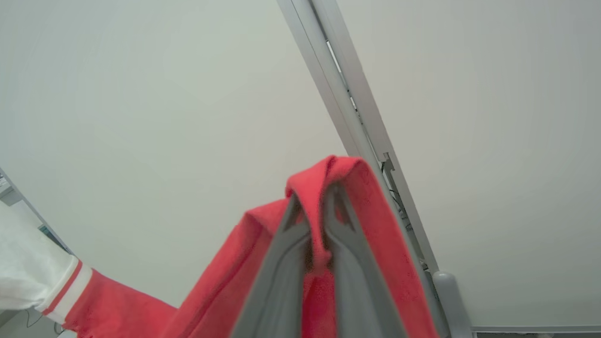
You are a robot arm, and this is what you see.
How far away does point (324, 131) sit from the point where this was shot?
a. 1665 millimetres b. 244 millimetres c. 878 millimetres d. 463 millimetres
d
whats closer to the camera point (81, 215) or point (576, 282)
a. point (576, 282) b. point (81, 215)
a
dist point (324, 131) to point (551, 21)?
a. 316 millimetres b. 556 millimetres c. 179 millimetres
a
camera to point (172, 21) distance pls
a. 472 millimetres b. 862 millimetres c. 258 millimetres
a
